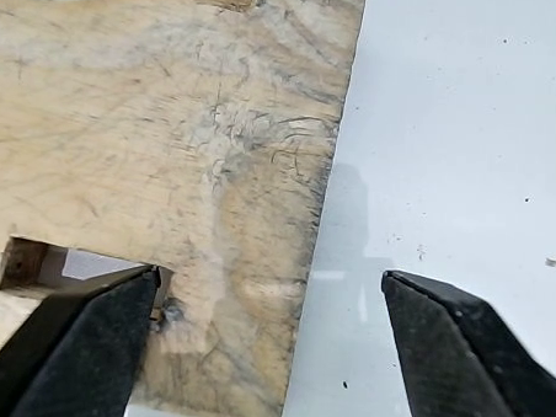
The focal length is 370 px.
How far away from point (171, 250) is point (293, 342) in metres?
0.039

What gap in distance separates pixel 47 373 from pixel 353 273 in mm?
85

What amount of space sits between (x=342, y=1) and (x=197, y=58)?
0.049 meters

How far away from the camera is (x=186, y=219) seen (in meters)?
0.096

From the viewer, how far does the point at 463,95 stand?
146 millimetres

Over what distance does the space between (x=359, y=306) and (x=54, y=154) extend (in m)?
0.095

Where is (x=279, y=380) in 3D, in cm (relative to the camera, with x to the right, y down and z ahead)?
(0.0, 4.1, 8.4)

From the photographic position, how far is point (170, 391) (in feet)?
0.271

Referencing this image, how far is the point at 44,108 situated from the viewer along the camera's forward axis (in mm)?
104

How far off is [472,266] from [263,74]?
90mm

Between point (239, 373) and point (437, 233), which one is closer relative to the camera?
point (239, 373)

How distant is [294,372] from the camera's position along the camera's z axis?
103mm

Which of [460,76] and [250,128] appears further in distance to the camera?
[460,76]

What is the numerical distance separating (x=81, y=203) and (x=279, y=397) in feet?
0.229

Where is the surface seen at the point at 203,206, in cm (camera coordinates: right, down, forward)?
(-1.9, 0.0, 9.8)

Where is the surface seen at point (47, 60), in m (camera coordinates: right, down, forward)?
(-0.062, -0.039, 0.108)

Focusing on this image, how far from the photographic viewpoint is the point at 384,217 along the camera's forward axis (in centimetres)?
12.4

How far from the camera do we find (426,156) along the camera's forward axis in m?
0.134

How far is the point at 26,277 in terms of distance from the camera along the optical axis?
0.308 feet

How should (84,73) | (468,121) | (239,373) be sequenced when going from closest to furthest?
1. (239,373)
2. (84,73)
3. (468,121)

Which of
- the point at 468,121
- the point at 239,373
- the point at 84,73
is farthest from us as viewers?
the point at 468,121

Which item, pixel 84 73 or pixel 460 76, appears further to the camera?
pixel 460 76

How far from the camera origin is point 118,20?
0.380ft
